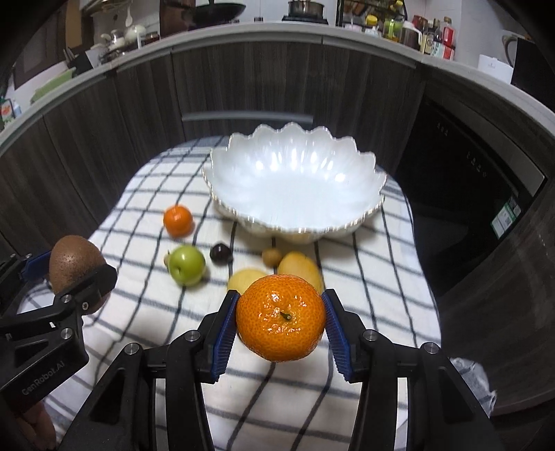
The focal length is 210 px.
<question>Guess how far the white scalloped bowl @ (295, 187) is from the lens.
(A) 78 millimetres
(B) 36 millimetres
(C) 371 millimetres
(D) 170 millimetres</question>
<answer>(C)</answer>
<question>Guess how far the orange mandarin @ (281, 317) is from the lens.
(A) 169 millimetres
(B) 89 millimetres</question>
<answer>(B)</answer>
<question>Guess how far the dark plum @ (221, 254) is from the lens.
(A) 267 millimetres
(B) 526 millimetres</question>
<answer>(A)</answer>
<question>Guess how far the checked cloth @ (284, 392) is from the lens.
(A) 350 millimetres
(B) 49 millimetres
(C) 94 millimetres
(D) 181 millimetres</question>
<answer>(D)</answer>
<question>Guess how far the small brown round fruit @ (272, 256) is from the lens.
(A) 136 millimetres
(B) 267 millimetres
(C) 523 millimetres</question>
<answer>(B)</answer>
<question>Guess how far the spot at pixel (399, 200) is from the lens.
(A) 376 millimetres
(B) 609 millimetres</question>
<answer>(A)</answer>
